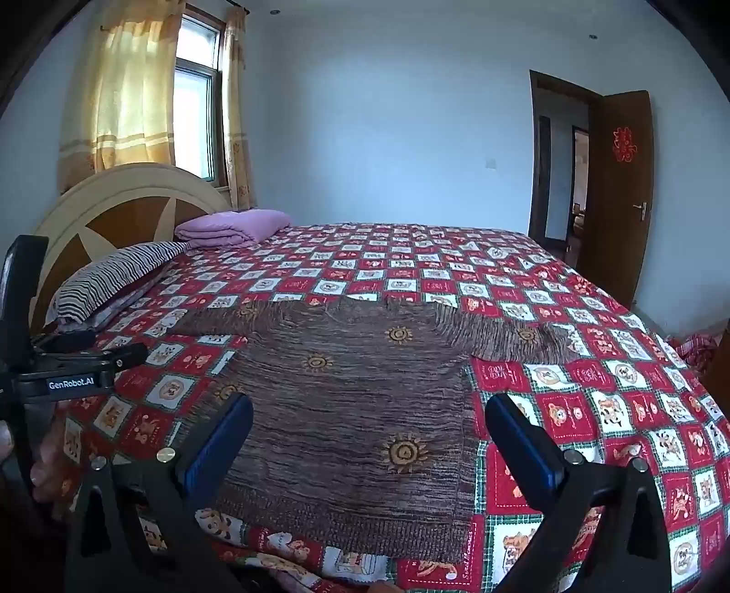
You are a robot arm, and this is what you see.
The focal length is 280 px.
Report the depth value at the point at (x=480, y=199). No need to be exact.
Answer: 217 centimeters
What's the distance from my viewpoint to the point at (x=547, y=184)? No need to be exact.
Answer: 324 centimeters
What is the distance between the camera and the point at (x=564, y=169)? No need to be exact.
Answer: 311 centimeters
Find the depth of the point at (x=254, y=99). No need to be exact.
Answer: 166 centimeters
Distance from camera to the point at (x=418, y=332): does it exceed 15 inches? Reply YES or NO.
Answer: YES
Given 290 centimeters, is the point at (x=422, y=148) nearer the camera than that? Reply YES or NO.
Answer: YES
